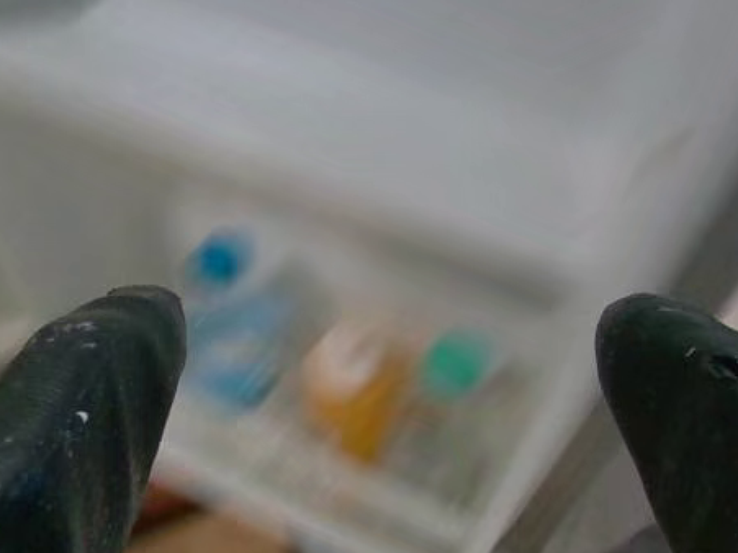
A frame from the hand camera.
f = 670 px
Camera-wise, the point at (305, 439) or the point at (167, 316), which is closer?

In the comparison between the point at (305, 439) and the point at (167, 316), the closer to the camera is the point at (167, 316).

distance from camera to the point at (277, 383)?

The estimated depth of the point at (277, 383) from the camera is 427 millimetres.

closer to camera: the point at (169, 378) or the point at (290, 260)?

Measured from the camera, the closer of the point at (169, 378) and the point at (290, 260) is the point at (169, 378).

